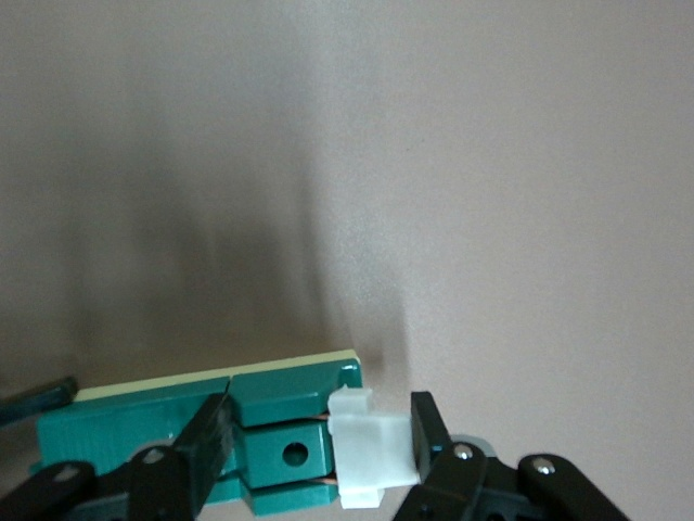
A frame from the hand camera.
Question: what is distance of the spot at (131, 439) to the camera
[cm]
Answer: I'd say 15.2 centimetres.

Question: what is distance of the spot at (634, 346) to the camera
[cm]
Answer: I'd say 21.3 centimetres.

Question: what is distance of the spot at (87, 443) to the camera
[cm]
Answer: I'd say 15.1 centimetres.

Question: what is distance of the spot at (52, 452) to the camera
[cm]
Answer: I'd say 14.9 centimetres.

Question: what is distance of the spot at (467, 49) to the camera
[cm]
Answer: I'd say 19.3 centimetres.

Question: what is distance of the spot at (585, 396) to the camera
[cm]
Answer: I'd say 21.1 centimetres.

